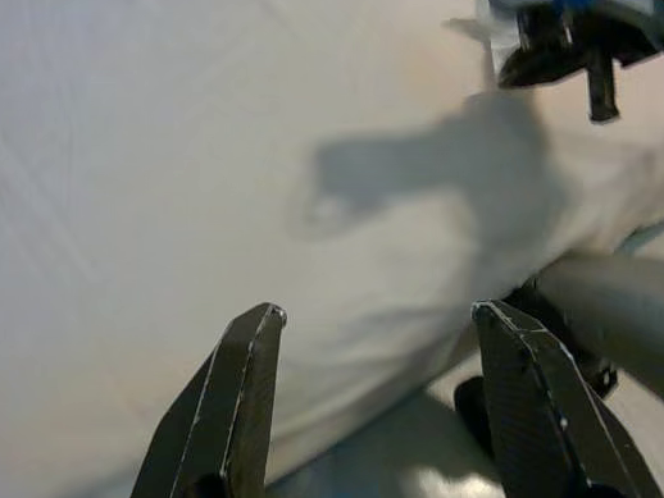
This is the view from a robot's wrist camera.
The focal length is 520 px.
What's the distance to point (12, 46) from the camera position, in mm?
about 385 mm

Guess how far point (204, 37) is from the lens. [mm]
about 390 mm

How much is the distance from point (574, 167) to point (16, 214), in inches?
about 14.0 in

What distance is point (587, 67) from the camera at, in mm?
about 278 mm

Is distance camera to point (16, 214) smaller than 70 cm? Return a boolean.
true

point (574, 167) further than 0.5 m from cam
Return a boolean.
false

